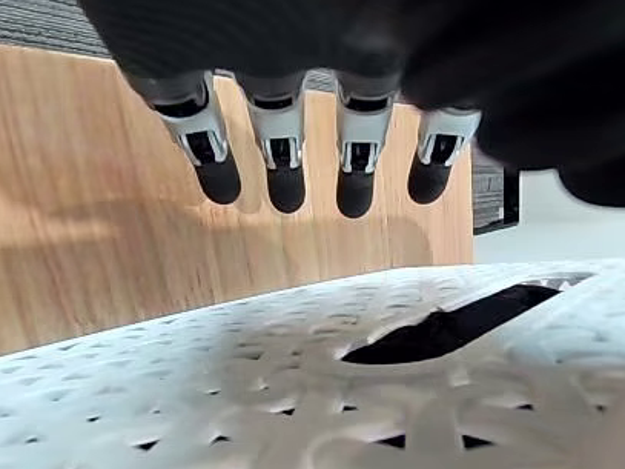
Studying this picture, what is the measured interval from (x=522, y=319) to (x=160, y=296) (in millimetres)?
160

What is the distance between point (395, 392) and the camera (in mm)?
70

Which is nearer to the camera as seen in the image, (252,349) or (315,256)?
(252,349)

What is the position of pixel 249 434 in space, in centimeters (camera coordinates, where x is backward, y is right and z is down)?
(-7.7, -1.1, 3.5)

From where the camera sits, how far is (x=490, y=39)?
46mm

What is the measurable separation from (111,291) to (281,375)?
0.127 meters

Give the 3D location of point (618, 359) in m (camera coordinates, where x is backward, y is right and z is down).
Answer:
(-0.077, 0.053, 0.021)

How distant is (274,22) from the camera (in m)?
0.059

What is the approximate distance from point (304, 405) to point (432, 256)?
29.1cm

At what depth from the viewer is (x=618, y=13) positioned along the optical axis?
3.7 cm

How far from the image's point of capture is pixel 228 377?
0.349ft

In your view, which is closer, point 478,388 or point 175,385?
point 478,388

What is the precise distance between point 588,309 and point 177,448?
0.341 feet

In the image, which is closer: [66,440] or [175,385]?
[66,440]

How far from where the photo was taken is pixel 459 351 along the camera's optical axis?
9.2cm

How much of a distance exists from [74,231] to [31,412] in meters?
0.106

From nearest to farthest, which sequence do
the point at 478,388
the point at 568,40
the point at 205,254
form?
the point at 568,40 → the point at 478,388 → the point at 205,254

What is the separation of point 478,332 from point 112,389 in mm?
93

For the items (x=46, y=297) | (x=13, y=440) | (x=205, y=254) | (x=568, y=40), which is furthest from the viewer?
(x=205, y=254)

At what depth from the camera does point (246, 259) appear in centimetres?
24.7

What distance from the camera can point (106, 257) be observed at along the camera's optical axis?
201mm

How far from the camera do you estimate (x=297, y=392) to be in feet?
0.299

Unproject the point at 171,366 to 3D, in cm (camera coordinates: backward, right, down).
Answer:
(-12.2, -3.8, 3.6)
